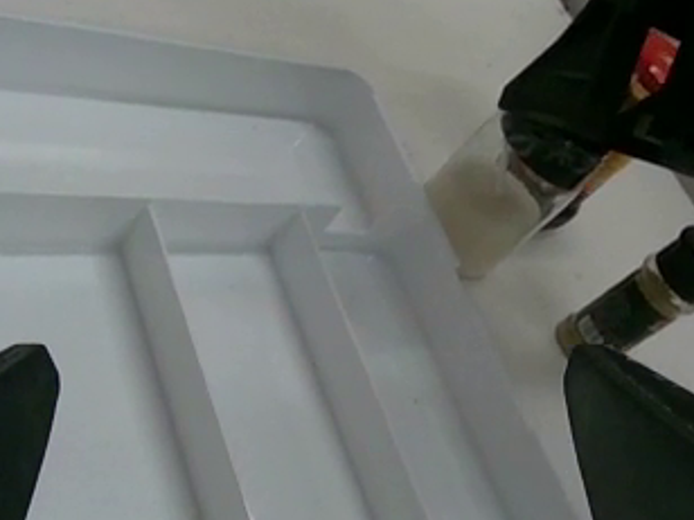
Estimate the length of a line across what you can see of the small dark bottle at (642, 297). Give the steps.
True size ≈ 3.4 cm
Opposite edges: (628, 277), (664, 326)
Size in the image = sqrt((664 - 628)^2 + (326 - 277)^2) = 61 px
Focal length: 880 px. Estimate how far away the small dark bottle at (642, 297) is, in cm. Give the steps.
Distance from the camera = focal length * true size / size in the image = 880 * 3.4 / 61 = 49.0 cm
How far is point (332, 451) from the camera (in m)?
0.388
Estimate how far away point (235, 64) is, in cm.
45.9
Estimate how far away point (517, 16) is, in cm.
79.0
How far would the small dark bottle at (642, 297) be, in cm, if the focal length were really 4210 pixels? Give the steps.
Distance from the camera = focal length * true size / size in the image = 4210 * 3.4 / 61 = 234.7 cm
